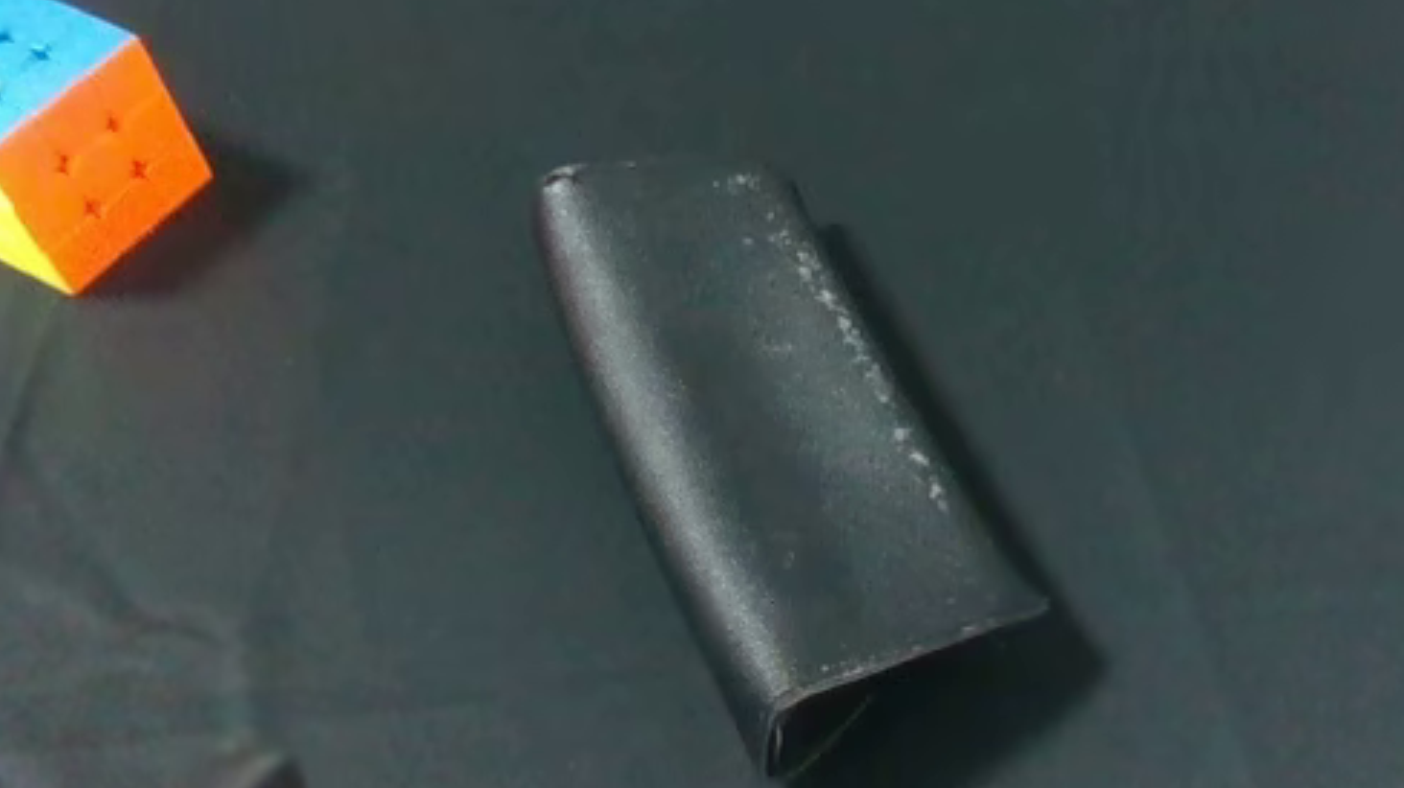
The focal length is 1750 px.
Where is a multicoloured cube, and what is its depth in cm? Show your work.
Location: (96, 159)
Opposite edges: (100, 21), (100, 271)
Size in the image = 271 − 21 = 250 px
Real size ≈ 7.1 cm
Distance = focal length × real size / size in the image = 1750 × 7.1 / 250 = 49.7 cm
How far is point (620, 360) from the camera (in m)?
0.43
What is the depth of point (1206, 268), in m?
0.48
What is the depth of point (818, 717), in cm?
39.4
